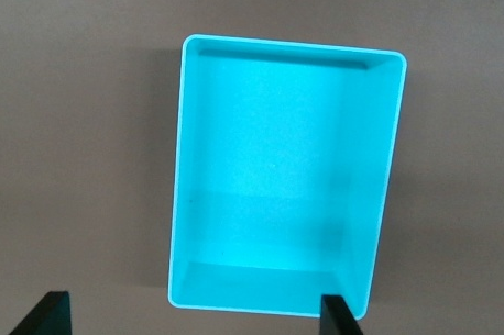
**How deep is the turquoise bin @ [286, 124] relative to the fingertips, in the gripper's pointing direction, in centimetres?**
41.2 cm

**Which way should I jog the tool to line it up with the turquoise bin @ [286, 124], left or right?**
right

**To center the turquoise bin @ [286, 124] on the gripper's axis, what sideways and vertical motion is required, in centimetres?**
right: 9.4 cm / up: 4.5 cm

